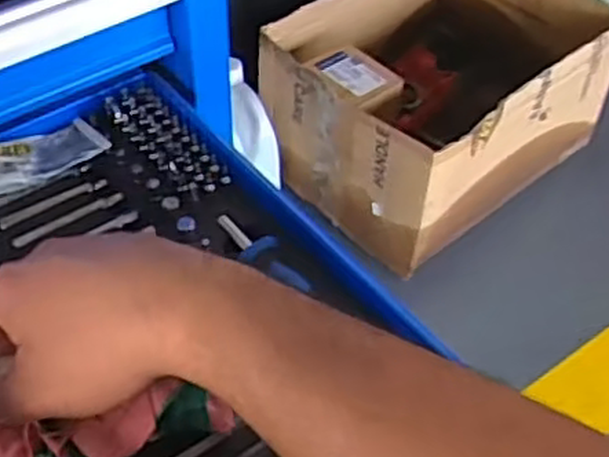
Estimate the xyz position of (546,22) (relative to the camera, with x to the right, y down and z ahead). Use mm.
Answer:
(364, -312, 1269)

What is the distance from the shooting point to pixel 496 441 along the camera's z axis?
282 millimetres

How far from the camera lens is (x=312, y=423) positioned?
0.959 ft

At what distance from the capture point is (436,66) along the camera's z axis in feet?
4.64

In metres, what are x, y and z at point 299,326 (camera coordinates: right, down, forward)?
(-0.002, 0.036, 0.303)

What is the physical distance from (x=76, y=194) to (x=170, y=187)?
6.4cm

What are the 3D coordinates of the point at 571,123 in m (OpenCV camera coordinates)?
(0.401, -0.160, 1.273)

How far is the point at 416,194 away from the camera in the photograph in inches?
41.97

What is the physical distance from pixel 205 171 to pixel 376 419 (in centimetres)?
24.7

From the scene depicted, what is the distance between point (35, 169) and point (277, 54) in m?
0.70

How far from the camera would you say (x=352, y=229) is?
1.22 meters

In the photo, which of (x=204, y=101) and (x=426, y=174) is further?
(x=426, y=174)

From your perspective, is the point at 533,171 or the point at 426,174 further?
the point at 533,171

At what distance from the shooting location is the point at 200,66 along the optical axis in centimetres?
53.1

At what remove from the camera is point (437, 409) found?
28.8 cm

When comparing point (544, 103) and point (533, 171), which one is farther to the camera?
point (533, 171)

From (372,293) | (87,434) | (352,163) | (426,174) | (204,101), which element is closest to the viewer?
(87,434)

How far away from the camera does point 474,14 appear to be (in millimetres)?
1382

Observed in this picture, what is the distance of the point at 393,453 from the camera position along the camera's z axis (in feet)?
0.93

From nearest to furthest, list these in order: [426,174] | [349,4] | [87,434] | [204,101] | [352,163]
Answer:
[87,434] < [204,101] < [426,174] < [352,163] < [349,4]

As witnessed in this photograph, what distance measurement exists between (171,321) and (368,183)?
84.9 centimetres

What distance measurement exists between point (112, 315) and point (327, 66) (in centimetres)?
92.2

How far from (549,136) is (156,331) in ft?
3.50
